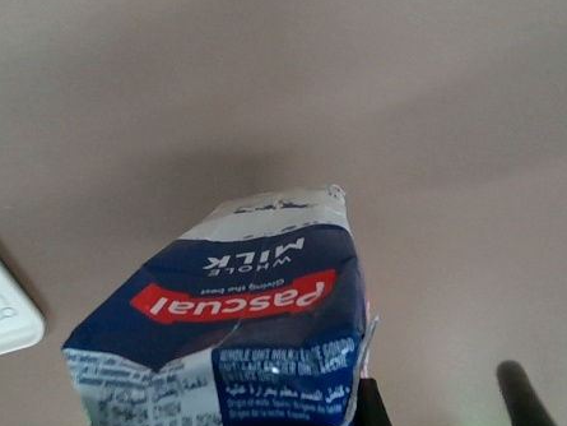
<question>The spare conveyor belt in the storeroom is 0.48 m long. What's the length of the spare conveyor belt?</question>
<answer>0.48 m</answer>
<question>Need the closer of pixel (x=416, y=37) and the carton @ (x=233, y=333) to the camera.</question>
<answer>The carton @ (x=233, y=333)</answer>
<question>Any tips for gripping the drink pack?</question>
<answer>Grip gently, avoid crushing it</answer>
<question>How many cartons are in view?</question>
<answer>Just one</answer>
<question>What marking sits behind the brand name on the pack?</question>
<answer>A red banner</answer>
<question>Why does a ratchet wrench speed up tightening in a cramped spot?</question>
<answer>It turns the fastener one way and swings back freely, so you don't have to lift it off and reset it.</answer>
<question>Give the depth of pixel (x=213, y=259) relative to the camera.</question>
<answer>17 cm</answer>
